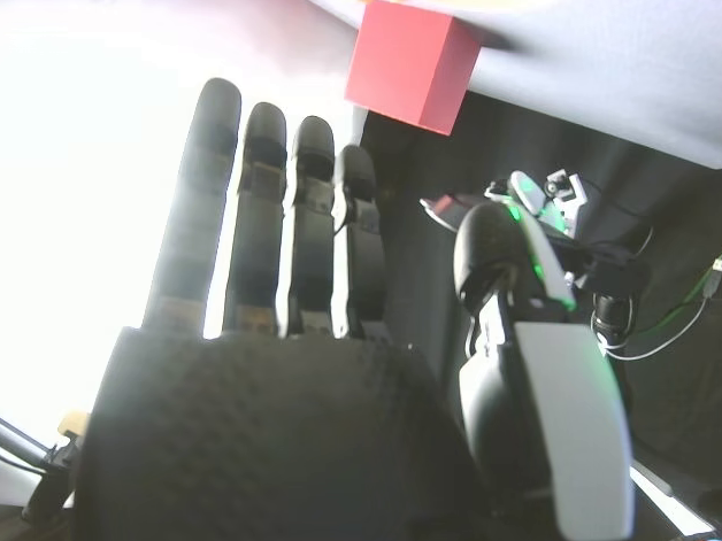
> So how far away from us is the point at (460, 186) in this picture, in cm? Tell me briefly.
Estimated at 97.0 cm.
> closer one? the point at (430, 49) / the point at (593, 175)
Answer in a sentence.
That would be the point at (430, 49).
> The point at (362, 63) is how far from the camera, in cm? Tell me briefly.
Roughly 43.3 cm.
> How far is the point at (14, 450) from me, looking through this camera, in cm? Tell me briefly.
Depth: 35.3 cm.
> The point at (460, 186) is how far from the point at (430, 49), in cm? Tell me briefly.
Close to 60.1 cm.
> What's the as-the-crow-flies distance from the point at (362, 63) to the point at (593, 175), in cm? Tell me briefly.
Around 66.1 cm.
